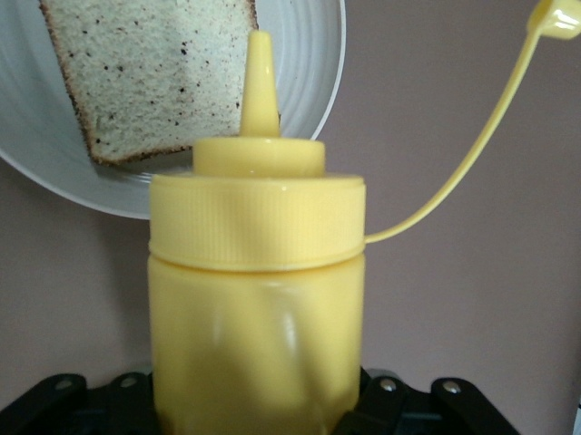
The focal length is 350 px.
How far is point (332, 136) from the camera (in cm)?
24.7
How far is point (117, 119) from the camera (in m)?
0.19
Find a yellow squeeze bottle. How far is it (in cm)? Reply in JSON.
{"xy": [257, 245], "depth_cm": 6.9}
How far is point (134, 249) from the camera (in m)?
0.23
